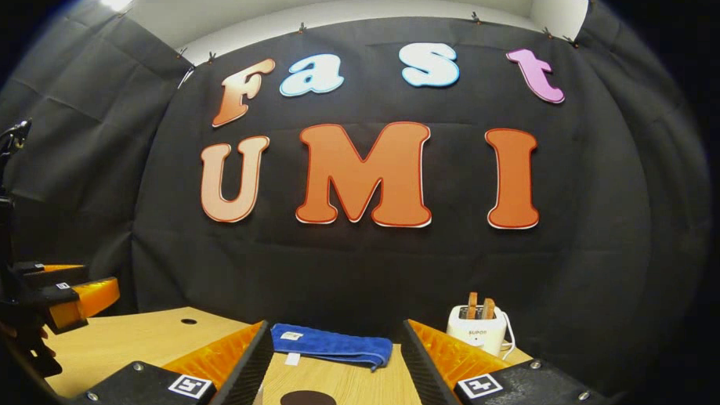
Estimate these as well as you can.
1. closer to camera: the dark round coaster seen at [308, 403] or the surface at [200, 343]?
the dark round coaster seen at [308, 403]
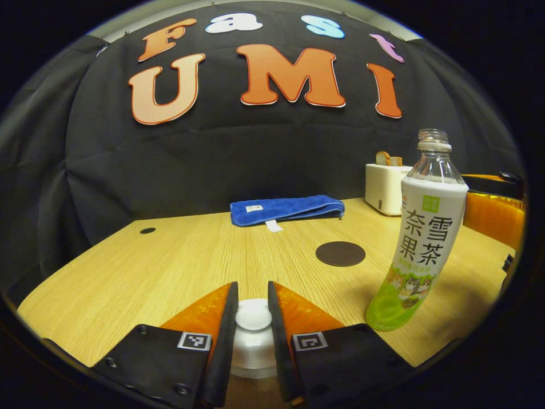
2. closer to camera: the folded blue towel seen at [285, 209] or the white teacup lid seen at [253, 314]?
the white teacup lid
